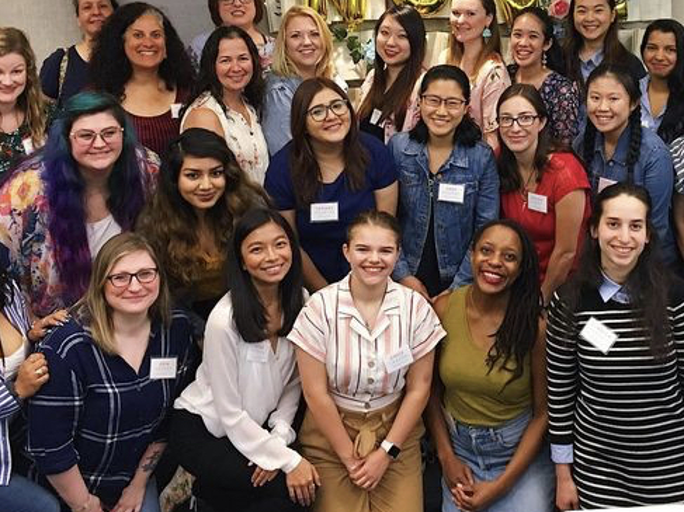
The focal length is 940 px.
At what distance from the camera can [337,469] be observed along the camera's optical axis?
3.15 metres

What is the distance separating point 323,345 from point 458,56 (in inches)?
62.6

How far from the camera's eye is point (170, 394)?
3143 millimetres

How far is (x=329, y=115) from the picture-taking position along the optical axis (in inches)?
131

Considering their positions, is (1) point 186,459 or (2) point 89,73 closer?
(1) point 186,459

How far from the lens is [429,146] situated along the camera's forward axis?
11.3ft

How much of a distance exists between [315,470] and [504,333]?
2.57 feet

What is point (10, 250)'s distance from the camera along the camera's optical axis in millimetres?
3315

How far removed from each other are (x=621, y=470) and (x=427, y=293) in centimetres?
108

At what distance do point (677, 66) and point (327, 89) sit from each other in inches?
57.0

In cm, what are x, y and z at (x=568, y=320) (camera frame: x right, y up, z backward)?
(66, -19, -271)

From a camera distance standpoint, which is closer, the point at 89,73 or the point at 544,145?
the point at 544,145

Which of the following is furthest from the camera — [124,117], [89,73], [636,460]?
[89,73]

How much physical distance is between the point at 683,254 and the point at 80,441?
7.08 feet

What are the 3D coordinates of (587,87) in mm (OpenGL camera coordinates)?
(881, 605, -3274)

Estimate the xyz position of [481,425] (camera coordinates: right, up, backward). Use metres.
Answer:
(0.45, -0.55, -3.05)

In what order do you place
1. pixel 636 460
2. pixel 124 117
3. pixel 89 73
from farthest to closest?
pixel 89 73 > pixel 124 117 > pixel 636 460

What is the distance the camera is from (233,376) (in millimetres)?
3054

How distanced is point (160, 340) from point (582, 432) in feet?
4.43

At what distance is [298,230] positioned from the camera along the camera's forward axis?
3.47 meters

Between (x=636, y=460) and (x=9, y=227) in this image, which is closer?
(x=636, y=460)

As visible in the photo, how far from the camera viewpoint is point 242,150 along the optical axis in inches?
145

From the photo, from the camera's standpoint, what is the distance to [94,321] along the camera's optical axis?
298cm
